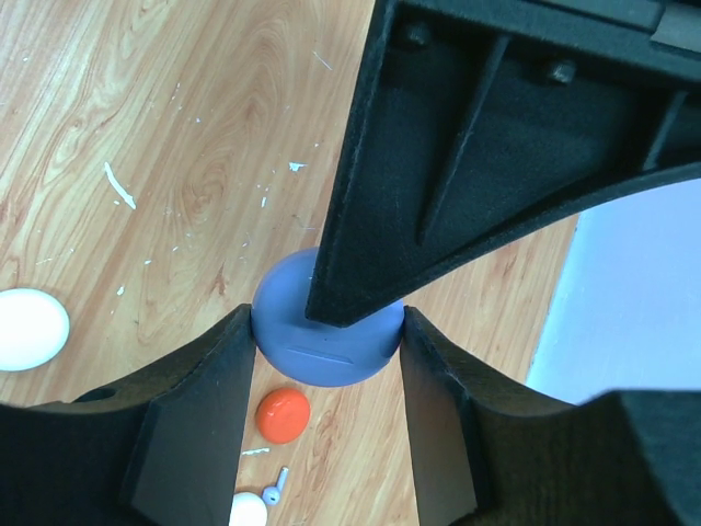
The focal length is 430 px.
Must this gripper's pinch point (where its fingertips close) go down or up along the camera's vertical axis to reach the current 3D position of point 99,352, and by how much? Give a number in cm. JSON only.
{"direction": "down", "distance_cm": 4.4}

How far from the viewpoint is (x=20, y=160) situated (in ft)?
0.83

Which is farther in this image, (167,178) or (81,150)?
(167,178)

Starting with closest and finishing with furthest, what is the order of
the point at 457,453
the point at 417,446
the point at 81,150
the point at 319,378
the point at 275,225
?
1. the point at 457,453
2. the point at 417,446
3. the point at 319,378
4. the point at 81,150
5. the point at 275,225

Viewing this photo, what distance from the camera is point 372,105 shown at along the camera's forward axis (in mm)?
92

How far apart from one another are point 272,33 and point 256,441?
0.34 m

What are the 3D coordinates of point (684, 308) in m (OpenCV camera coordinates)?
(0.442, 0.063, 0.553)

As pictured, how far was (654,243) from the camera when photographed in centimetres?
60.5

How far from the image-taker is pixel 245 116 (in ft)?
1.09

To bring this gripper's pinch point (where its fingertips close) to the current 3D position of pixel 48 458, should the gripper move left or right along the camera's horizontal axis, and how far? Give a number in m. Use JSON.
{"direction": "left", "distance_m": 0.028}

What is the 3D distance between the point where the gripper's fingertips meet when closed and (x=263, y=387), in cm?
25.2

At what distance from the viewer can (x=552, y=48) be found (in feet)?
0.26

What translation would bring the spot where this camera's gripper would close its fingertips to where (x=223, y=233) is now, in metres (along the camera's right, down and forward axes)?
(-0.090, -0.040, 0.185)

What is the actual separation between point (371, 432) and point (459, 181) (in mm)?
416

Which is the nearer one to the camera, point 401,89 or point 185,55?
point 401,89

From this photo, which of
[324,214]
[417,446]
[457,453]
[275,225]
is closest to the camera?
[457,453]

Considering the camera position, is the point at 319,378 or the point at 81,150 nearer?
the point at 319,378

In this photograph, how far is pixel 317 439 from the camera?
41.8cm

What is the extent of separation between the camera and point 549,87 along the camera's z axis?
0.09 meters

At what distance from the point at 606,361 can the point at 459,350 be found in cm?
61.4

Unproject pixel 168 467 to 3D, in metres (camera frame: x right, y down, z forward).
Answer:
(-0.031, 0.036, 0.073)

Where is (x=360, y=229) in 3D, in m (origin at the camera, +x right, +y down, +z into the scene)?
(0.003, -0.007, 0.105)

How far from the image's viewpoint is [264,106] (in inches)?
13.35

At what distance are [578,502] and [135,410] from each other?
2.29 inches

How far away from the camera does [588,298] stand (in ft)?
2.12

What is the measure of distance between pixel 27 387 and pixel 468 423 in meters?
0.31
